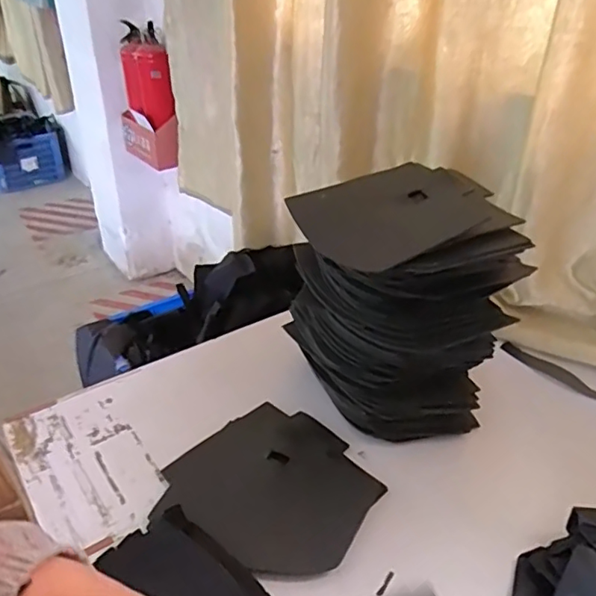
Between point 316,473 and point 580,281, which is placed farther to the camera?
point 580,281

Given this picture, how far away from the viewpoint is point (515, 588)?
570mm

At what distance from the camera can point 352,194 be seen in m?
0.716

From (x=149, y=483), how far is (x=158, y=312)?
0.605 meters

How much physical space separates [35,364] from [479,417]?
181.9 centimetres

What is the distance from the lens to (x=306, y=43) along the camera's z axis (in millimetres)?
1279

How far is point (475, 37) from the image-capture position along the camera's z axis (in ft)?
3.076

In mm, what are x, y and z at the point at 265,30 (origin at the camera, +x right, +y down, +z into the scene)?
(-80, -660, 1389)

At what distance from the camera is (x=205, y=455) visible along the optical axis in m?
0.709

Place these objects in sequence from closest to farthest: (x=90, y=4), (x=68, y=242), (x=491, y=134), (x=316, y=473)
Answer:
(x=316, y=473)
(x=491, y=134)
(x=90, y=4)
(x=68, y=242)

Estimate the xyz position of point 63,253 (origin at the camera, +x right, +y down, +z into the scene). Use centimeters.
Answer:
(-108.0, -20.4, 258.5)

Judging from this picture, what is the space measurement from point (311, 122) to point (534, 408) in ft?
2.800

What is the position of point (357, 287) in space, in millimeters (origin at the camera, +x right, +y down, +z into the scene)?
(75, -14, 715)

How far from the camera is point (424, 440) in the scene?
0.738 metres

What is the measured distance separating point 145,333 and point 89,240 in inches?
64.24

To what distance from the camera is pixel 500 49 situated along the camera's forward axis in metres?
0.933

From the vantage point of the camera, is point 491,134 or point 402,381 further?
point 491,134

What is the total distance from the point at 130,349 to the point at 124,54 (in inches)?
48.87

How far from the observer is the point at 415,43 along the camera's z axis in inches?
43.56

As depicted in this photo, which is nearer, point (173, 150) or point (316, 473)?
point (316, 473)

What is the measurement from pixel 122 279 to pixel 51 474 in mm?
1855

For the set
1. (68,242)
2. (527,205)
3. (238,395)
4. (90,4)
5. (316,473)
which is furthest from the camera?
(68,242)

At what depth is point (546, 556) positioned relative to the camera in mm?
575
